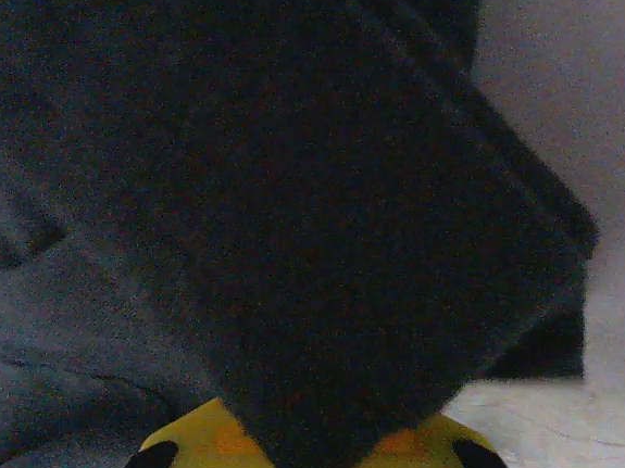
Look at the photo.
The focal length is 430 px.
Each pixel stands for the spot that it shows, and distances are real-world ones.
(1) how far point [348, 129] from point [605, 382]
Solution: Roughly 6.7 cm in a straight line.
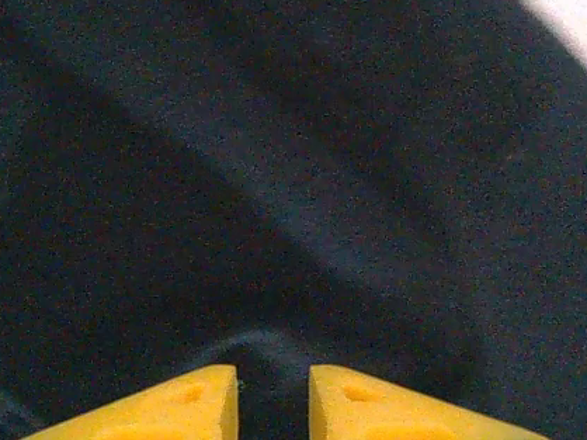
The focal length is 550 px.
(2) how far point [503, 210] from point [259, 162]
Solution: Roughly 8.9 cm in a straight line.
